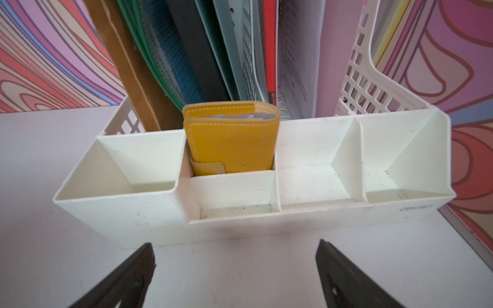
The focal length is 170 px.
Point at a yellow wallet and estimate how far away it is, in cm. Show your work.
Location: (231, 131)
Edge pixels: (187, 140), (277, 133)
Span in pixels = sqrt((277 - 187)^2 + (140 - 133)^2) = 90 px
Physical span: about 7.1 cm
Distance = focal length * physical span / span in pixels = 170 * 7.1 / 90 = 13.4 cm
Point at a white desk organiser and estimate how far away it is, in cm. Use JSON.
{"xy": [362, 168], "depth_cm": 17.3}
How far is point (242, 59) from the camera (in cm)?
15.0
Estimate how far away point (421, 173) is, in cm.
18.2
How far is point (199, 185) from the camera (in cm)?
15.9
